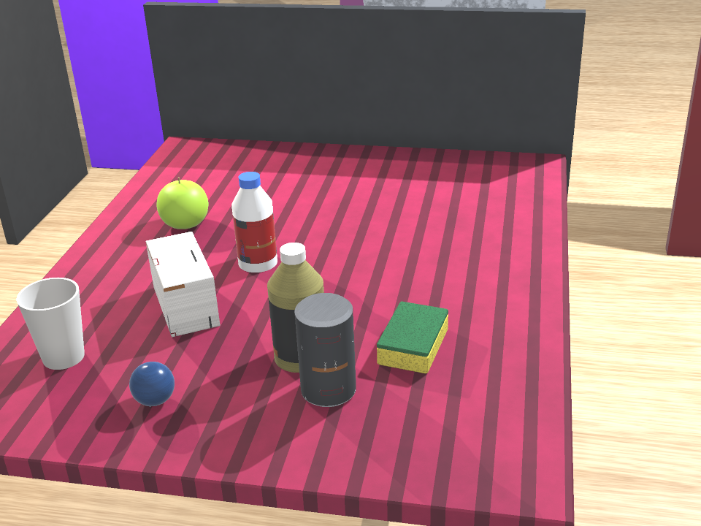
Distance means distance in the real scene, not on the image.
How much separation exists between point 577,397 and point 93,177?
6.025 ft

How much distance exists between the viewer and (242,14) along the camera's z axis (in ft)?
5.30

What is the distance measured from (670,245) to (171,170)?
1.49 m

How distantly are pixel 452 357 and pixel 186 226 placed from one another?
510 millimetres

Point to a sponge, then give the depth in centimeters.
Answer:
(412, 337), 112.3 centimeters

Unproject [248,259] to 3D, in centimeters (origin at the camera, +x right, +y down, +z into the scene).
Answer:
(-14.8, -0.5, 131.8)

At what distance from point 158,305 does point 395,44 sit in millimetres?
648

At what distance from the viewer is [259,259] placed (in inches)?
51.87

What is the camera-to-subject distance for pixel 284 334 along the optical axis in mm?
1097

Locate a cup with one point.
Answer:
(54,323)

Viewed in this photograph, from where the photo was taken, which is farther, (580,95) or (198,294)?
(580,95)

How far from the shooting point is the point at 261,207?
128.1 centimetres

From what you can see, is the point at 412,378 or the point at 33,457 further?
the point at 412,378

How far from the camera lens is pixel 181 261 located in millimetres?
1211

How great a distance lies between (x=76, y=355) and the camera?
1.15m

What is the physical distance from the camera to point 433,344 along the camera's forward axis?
1116mm

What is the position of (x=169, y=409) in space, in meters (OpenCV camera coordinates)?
(-0.214, 0.173, 1.072)

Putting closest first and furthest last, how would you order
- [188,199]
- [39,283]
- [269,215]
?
[39,283] < [269,215] < [188,199]

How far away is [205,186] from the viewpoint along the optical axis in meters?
1.58
